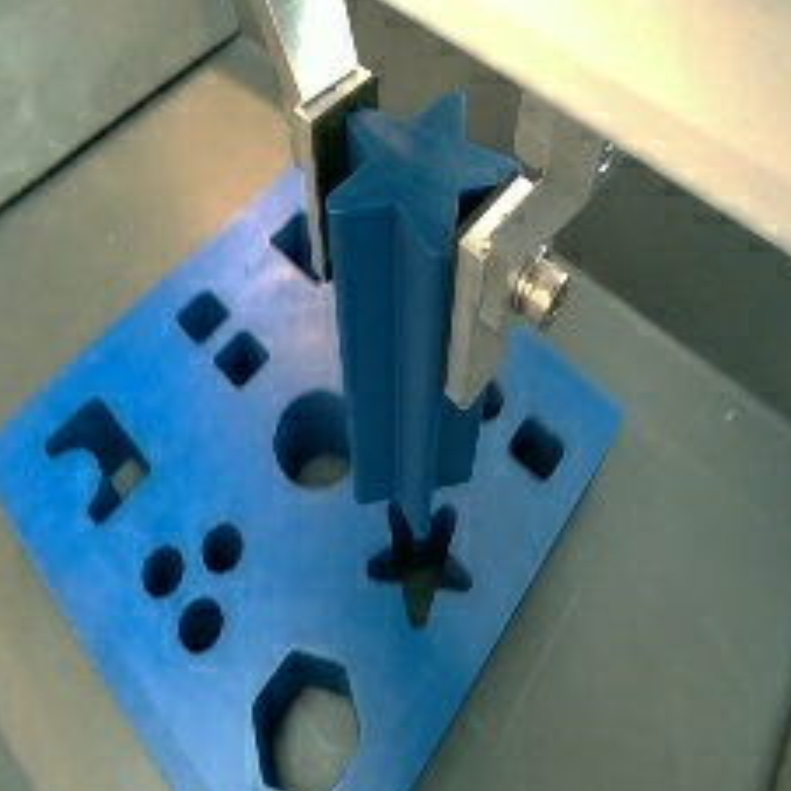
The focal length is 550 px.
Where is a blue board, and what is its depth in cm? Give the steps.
Pixel: (169, 491)
Endpoints: (124, 319), (467, 688)
Size in pixels = sqrt((467 - 124)^2 + (688 - 319)^2) = 504 px
True size: about 22.7 cm
Distance = focal length * true size / size in pixels = 550 * 22.7 / 504 = 24.8 cm
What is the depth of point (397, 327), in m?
0.14
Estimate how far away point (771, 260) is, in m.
0.29
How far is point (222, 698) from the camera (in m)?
0.22
